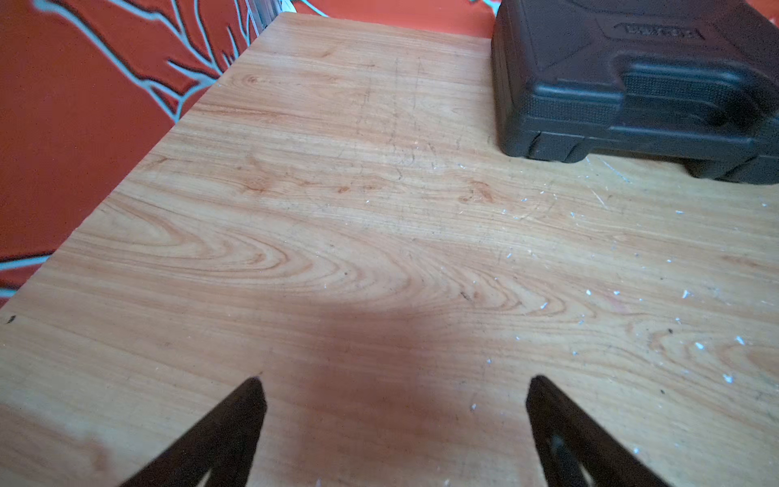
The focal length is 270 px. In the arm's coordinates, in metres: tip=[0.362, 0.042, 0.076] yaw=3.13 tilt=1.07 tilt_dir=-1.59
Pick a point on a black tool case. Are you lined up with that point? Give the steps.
Black tool case: at (647, 76)
Going straight down, the gripper lands at: (392, 405)
Error right in the picture: about 0.194 m
Error up in the picture: about 0.199 m
Picture right, in the arm's axes = (cos(yaw), sin(yaw)) = (cos(3.13), sin(3.13)) = (-1.000, 0.012)
Picture up, in the arm's axes = (-sin(yaw), cos(yaw)) = (-0.012, -1.000)
Move = error right * picture right + error up * picture up = 0.194 * (-1.000, 0.012) + 0.199 * (-0.012, -1.000) = (-0.196, -0.197) m
Goal = tip + move = (0.362, 0.042) + (-0.196, -0.197) = (0.166, -0.155) m
Distance to move = sqrt((-0.196)^2 + (-0.197)^2) = 0.278 m
Lined up (within 0.02 m)? 0.278 >= 0.02, so no
